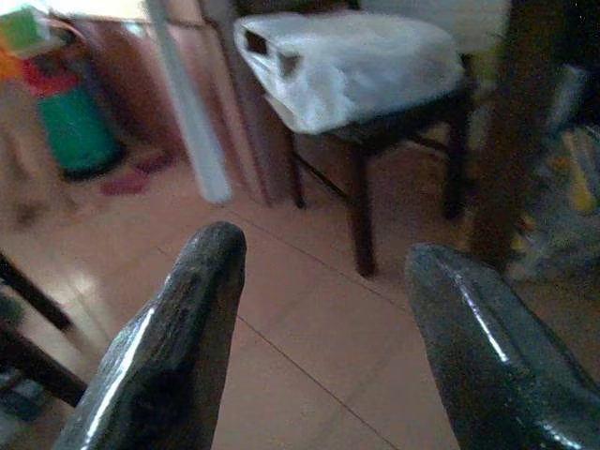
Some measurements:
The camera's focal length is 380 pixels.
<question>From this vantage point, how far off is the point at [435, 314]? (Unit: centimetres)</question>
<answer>Approx. 8.6cm.</answer>
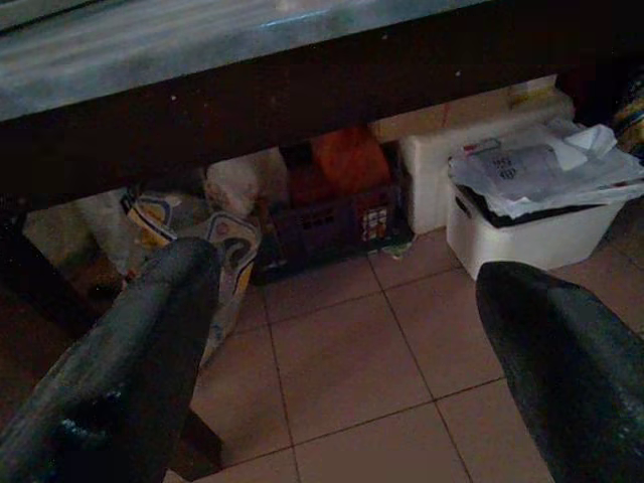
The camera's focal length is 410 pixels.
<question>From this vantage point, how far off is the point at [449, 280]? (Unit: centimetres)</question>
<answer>Approx. 96.6cm.</answer>
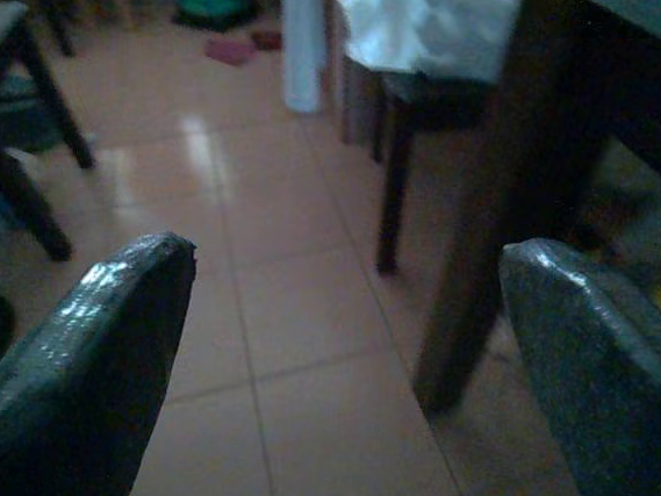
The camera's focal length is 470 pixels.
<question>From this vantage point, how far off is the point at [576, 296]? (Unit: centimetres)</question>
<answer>Approx. 7.5cm.</answer>
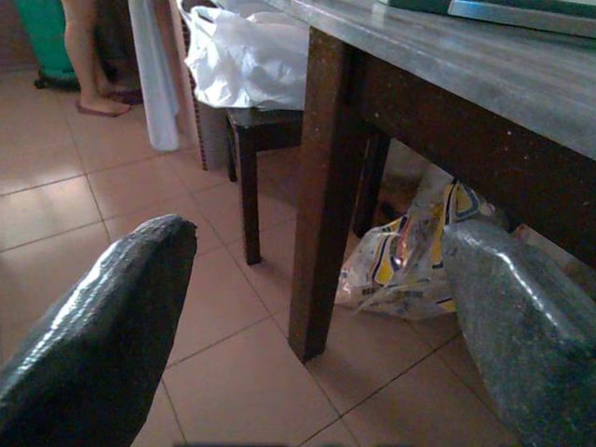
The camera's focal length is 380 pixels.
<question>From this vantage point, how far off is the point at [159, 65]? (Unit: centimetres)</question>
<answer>Approx. 123.9cm.</answer>
